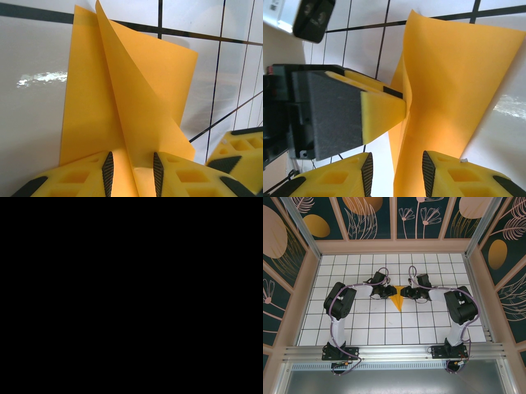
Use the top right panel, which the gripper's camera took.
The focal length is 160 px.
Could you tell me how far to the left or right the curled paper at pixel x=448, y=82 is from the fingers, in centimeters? right: 3.7 cm
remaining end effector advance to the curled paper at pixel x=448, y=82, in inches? 1.8 in
